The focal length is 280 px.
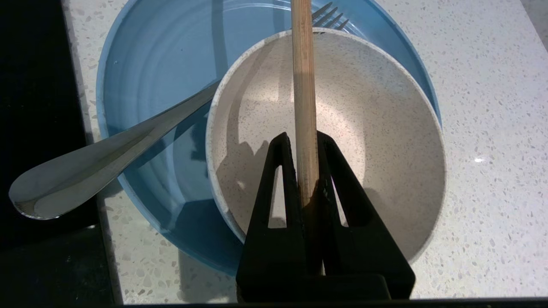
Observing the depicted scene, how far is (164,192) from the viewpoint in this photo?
5.66 inches

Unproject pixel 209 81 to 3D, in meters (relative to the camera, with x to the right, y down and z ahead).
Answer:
(-0.040, -0.047, 0.170)

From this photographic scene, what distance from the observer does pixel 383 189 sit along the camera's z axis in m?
0.168

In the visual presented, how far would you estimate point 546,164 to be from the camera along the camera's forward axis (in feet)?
0.811

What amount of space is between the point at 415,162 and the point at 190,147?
128 mm

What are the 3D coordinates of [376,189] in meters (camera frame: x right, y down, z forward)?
(0.063, 0.020, 0.172)

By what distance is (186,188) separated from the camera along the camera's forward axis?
0.152 m

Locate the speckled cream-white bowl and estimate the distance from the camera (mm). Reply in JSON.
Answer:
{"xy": [376, 128], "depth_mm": 174}

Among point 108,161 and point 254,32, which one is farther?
point 254,32

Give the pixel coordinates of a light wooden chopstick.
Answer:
[303, 85]

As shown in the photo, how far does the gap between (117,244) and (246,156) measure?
81mm

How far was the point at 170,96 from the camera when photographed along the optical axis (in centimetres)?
16.0

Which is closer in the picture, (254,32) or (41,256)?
(41,256)

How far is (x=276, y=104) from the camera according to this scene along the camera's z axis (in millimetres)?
174

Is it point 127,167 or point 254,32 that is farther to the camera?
point 254,32

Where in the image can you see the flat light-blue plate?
(149, 64)

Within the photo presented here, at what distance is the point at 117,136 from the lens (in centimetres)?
12.8

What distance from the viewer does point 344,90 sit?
0.173 meters

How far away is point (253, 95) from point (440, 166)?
11.0 centimetres

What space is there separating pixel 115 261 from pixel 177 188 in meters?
0.047
